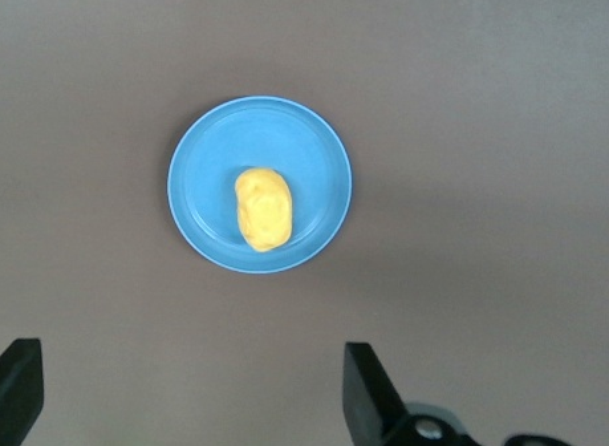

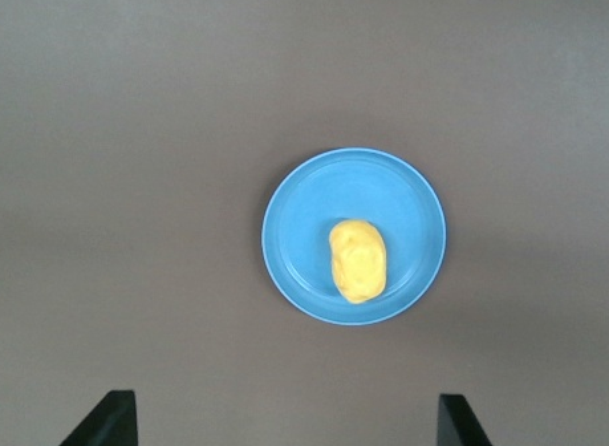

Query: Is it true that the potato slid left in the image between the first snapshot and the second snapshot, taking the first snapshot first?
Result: No.
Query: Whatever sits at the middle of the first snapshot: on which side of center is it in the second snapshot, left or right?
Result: Right.
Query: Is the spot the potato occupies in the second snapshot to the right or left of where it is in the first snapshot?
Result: Right.
